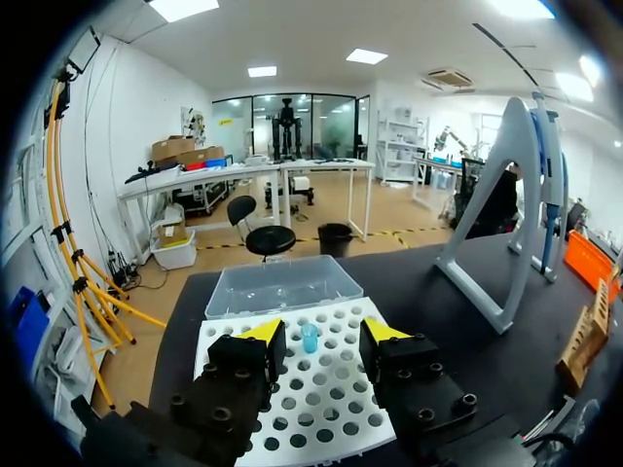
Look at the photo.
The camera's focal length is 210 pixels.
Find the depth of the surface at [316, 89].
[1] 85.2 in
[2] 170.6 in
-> 2
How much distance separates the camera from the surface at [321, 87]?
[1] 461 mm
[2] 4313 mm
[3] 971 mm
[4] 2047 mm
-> 2
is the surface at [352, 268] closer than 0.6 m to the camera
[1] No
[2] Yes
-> 2
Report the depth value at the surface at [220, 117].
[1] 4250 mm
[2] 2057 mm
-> 1
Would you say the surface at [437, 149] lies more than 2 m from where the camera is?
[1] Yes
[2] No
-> 1
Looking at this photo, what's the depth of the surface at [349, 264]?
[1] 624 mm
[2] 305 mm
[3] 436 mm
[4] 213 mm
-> 2
